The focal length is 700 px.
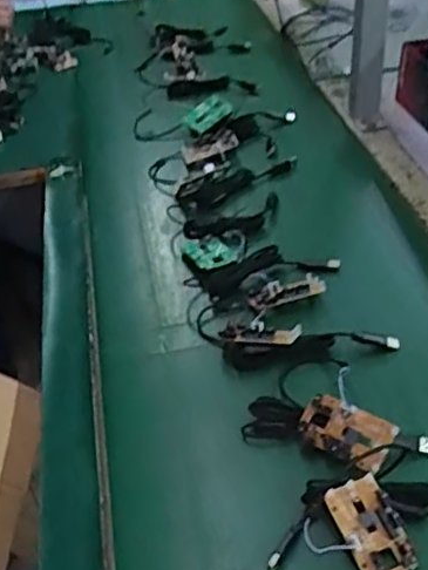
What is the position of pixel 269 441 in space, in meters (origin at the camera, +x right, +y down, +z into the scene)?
(0.049, 0.140, 0.617)

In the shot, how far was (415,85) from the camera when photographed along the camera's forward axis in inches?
46.18

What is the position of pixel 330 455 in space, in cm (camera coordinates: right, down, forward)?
(9.9, 14.5, 58.7)

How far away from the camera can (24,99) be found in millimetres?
1349

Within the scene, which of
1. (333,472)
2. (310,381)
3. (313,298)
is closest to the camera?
(333,472)

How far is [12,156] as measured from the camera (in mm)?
1202

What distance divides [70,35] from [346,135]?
0.79 m

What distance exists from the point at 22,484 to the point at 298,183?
569 mm

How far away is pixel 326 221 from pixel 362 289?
0.501 feet

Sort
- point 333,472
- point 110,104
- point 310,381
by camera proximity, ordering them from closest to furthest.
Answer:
point 333,472, point 310,381, point 110,104

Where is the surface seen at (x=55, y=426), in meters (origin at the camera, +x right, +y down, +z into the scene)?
(-0.152, 0.136, 0.664)

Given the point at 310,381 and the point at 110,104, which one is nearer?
the point at 310,381

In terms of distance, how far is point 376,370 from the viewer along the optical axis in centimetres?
66.3

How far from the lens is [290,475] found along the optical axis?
579 millimetres

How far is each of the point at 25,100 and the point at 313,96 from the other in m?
0.52

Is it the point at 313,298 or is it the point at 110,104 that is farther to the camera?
the point at 110,104

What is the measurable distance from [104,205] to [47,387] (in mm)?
367

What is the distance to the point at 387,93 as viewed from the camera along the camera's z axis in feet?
4.04

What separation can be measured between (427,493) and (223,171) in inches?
23.21

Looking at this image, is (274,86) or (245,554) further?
(274,86)

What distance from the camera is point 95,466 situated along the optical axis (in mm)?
621

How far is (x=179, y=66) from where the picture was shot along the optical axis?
1.40 metres

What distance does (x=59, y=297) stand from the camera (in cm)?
81.0
